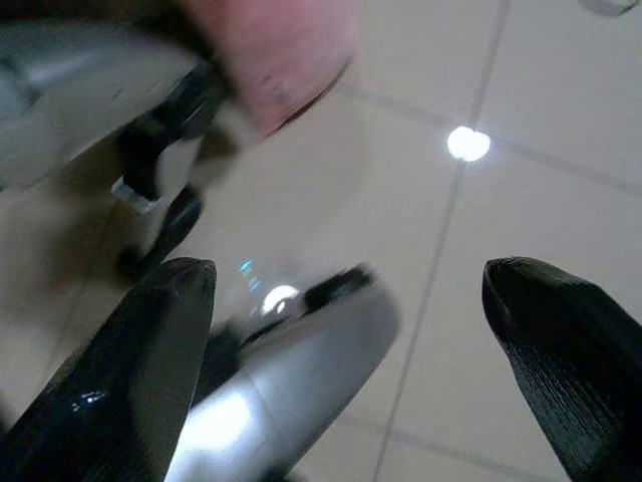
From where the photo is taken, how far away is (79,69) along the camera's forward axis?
1.014 feet

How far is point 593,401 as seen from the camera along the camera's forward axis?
0.213ft

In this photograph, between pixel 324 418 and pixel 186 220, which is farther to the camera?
pixel 186 220

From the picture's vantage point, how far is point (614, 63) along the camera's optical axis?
2.695ft

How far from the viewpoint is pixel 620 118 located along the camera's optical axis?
0.809 meters

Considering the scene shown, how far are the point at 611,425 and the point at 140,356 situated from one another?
2.85 inches

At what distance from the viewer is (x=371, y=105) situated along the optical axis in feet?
2.428

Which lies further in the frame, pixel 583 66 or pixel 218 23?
pixel 583 66

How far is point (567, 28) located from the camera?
0.819 metres

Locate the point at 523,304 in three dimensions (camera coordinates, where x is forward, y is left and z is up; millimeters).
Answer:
(83, -41, -14)

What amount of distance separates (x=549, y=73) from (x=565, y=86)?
0.134ft

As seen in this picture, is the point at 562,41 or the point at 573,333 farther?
the point at 562,41

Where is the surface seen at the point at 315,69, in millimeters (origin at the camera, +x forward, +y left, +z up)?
(603, 6, 247)

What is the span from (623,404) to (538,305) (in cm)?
2.1

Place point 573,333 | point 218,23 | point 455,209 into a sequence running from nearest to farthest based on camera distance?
1. point 573,333
2. point 218,23
3. point 455,209

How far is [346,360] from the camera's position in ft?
0.937

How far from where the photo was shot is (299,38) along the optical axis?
1.685 ft

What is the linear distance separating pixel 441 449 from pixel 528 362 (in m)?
0.682

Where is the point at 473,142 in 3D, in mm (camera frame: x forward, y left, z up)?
(752, -284, 175)

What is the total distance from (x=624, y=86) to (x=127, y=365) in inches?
40.95

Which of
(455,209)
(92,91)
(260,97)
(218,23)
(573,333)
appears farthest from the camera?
(455,209)

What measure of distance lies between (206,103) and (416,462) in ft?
2.027

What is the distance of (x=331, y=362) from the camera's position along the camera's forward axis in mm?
272
